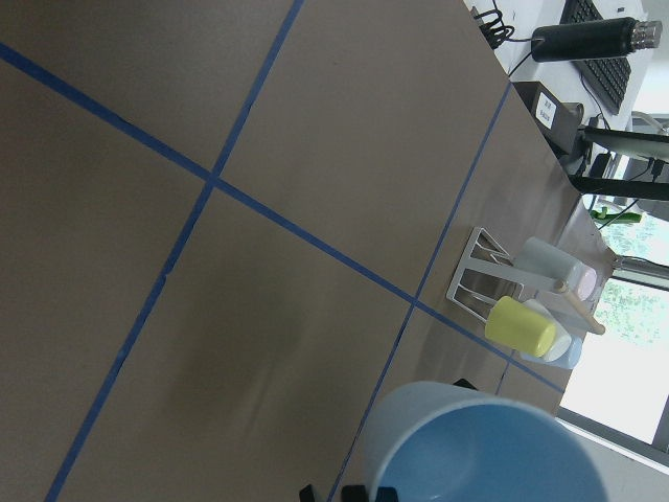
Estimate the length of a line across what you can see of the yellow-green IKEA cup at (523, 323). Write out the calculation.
Real span ≈ 6.3 cm
Endpoints: (513, 348), (529, 309)
Span in the image = √((529 − 513)² + (348 − 309)²) = 42 px
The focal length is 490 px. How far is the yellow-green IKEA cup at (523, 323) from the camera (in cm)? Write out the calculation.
Distance = focal length × real span ÷ span in the image = 490 × 6.3 ÷ 42 = 73.5 cm
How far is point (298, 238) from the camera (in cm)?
56.5
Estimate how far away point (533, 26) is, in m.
1.004
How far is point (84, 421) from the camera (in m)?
0.440
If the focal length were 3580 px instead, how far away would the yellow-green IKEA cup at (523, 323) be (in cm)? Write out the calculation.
Distance = focal length × real span ÷ span in the image = 3580 × 6.3 ÷ 42 = 537.0 cm
